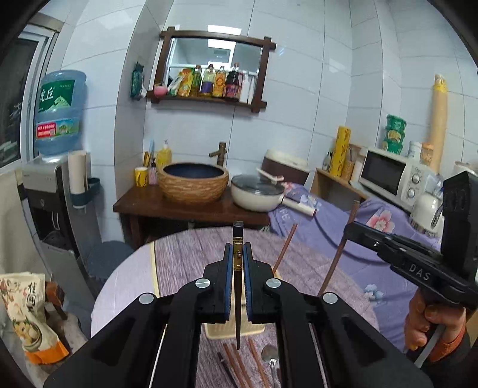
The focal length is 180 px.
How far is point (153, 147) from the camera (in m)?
1.100
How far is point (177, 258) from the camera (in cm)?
52.4
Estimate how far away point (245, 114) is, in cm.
111.1
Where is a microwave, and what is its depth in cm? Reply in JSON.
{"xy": [390, 179], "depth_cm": 73.7}
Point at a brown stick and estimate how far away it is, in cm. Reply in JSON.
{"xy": [341, 247], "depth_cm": 17.2}
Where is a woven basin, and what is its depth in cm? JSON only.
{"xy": [190, 184], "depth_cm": 80.1}
